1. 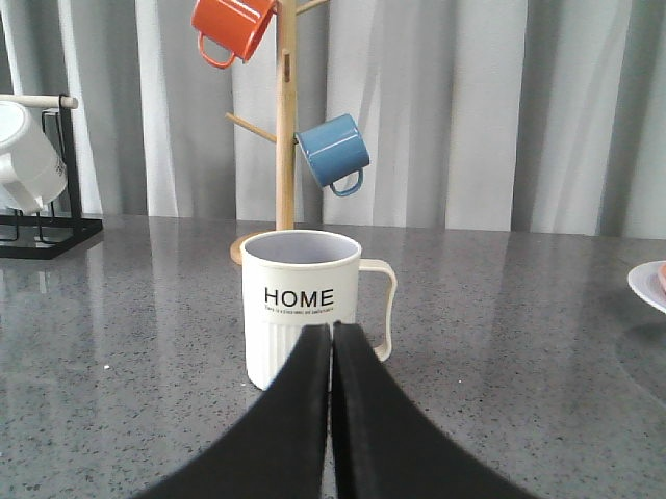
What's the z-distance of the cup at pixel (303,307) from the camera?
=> 315mm.
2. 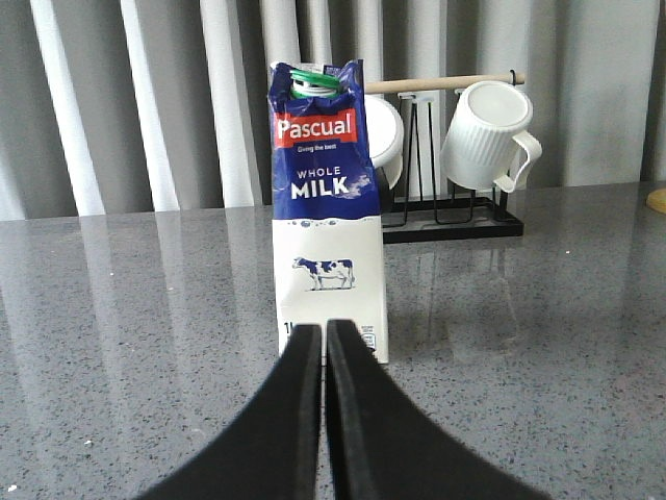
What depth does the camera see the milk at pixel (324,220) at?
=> 311mm.
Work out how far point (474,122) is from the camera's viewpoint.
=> 521mm.
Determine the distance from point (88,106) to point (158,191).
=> 149mm.
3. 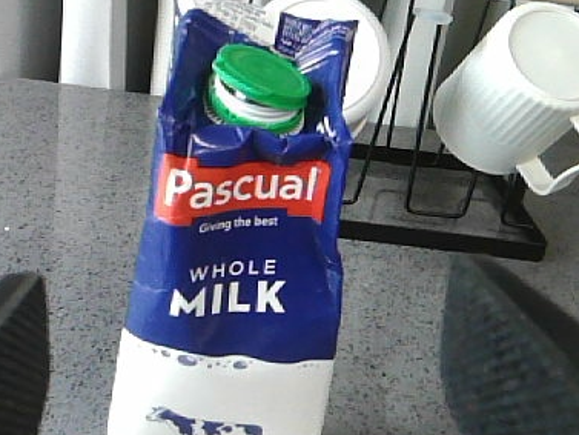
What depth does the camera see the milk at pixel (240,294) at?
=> 233mm.
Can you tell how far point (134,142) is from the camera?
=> 591mm.
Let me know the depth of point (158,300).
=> 227mm.
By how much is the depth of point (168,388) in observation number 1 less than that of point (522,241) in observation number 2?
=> 219mm.
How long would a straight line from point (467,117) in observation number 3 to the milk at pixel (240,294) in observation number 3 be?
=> 297mm.
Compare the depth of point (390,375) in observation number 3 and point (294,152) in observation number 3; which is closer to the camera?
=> Point (294,152) in observation number 3.
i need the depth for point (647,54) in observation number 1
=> 685mm.
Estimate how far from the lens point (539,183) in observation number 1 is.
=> 739mm.
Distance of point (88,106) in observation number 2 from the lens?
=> 734mm.
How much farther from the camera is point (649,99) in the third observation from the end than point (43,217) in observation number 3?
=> 218mm.
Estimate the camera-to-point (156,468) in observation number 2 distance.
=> 275mm.
